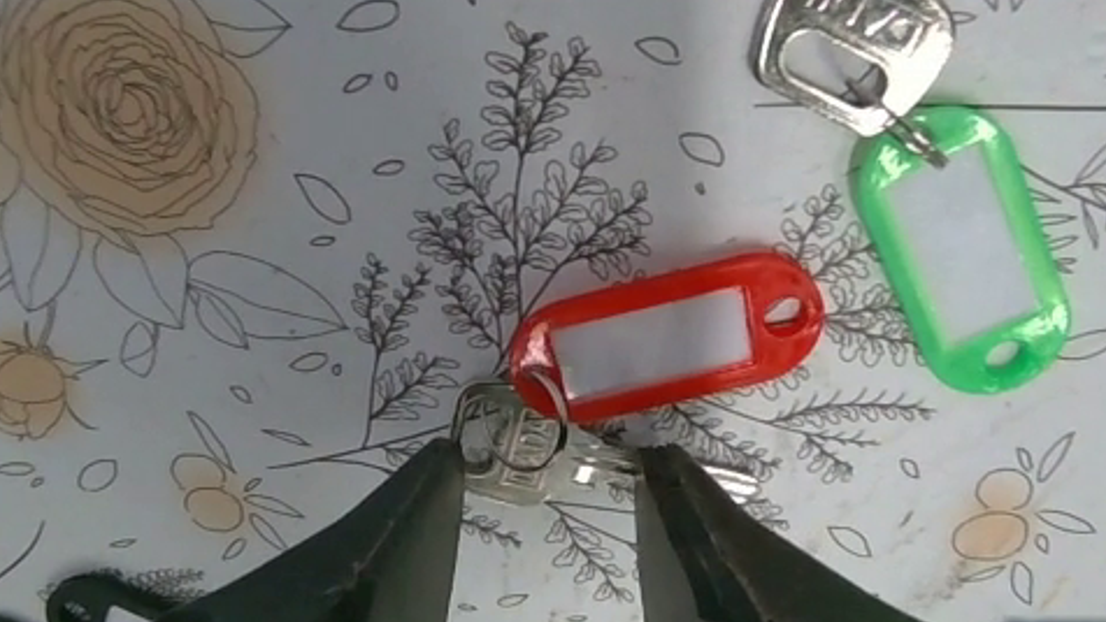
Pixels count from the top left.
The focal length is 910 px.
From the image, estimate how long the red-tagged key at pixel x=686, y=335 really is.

4.8 cm

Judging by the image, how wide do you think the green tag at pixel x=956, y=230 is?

2.2 cm

